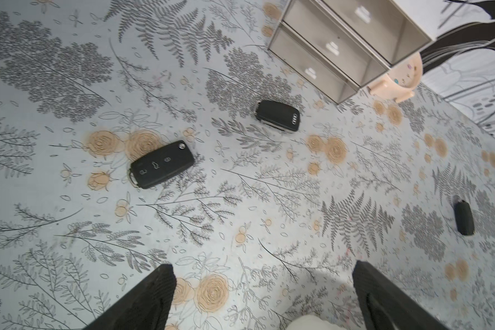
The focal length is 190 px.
Query: If a laser dot intended for the Audi key at (278, 115) fell on the flip key at (161, 164), would the dot be off to the right or left of where it should be? Answer in JSON.
Result: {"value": "left"}
Query: Sweeping across the picture rightward, which of the Audi key at (278, 115) or the flip key at (161, 164) gets touched first? Answer in JSON.
Result: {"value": "the flip key"}
